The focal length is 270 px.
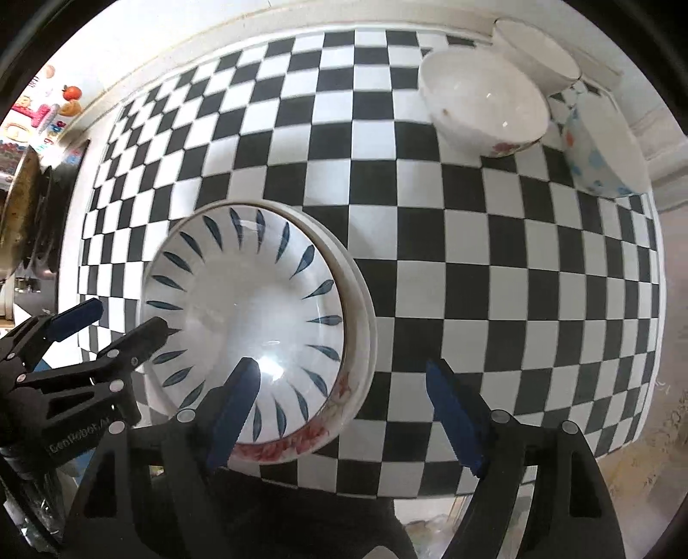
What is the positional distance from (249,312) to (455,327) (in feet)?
0.601

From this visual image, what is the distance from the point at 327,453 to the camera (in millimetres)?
228

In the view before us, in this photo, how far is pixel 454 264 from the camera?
0.223 meters

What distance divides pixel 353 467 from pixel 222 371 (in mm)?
160

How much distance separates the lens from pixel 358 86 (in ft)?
0.758

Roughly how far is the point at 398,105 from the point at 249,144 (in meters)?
0.168

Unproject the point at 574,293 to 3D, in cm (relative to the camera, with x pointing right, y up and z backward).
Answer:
(24.6, -0.1, -20.7)

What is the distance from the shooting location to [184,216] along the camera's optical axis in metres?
0.248

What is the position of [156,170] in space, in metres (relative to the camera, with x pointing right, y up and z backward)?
(-0.255, 0.163, -0.257)

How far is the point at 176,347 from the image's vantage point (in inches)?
8.26

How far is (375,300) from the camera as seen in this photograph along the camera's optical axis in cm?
23.0

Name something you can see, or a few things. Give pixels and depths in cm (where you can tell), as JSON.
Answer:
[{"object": "blue-leaf bowl", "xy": [254, 313], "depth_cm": 21.7}, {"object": "pan", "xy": [26, 201]}, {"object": "checkered table", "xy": [473, 267], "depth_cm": 22.1}]

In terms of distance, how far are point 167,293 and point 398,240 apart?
8.72 inches

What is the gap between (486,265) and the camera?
0.220 metres

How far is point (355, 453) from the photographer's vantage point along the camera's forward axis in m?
0.226
